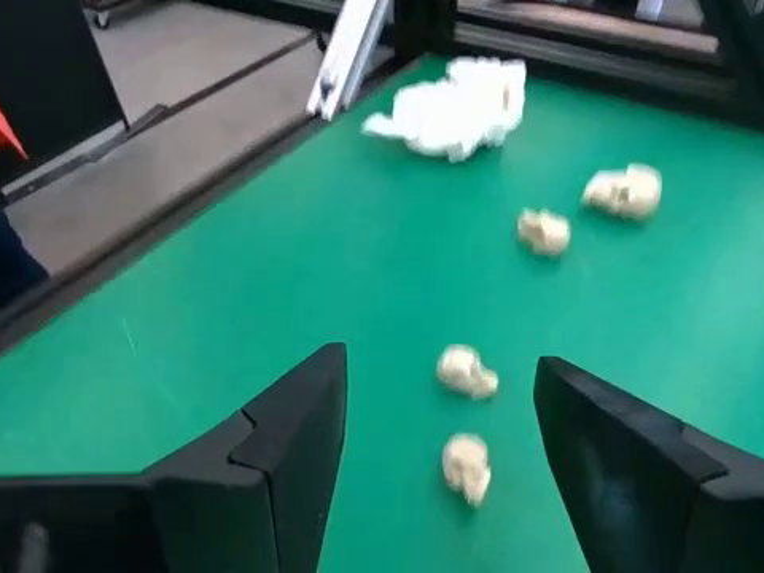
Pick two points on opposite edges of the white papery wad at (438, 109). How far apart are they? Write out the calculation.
Actual size ≈ 6.9 cm
Edges: (392, 109), (522, 109)
Size in pixels = 522 - 392 = 130 px
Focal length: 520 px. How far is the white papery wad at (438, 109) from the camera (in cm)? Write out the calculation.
Depth = focal length * actual size / size in pixels = 520 * 6.9 / 130 = 27.6 cm
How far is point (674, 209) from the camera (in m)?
0.25
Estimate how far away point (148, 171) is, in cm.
175.2
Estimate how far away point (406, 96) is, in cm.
26.5
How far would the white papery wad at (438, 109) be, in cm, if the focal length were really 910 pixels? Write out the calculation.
Depth = focal length * actual size / size in pixels = 910 * 6.9 / 130 = 48.3 cm
